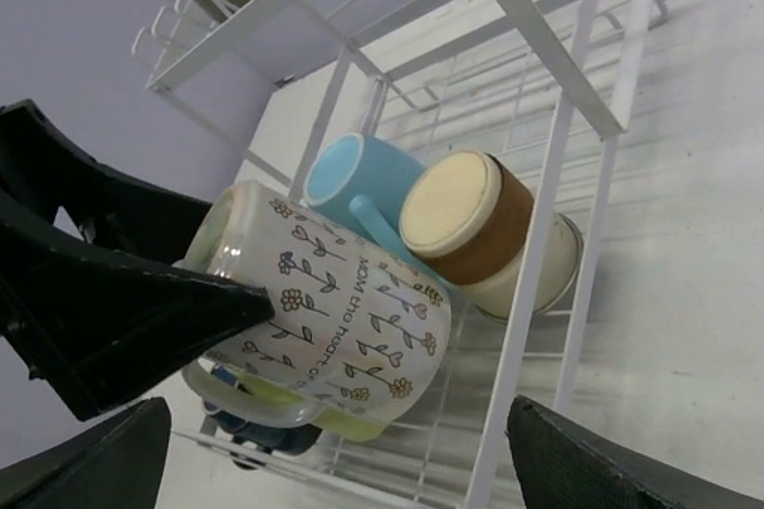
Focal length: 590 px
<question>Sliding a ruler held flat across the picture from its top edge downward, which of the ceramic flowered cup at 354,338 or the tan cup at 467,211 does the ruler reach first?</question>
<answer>The tan cup</answer>
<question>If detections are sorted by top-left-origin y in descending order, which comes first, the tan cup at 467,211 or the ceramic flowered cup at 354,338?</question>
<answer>The ceramic flowered cup</answer>
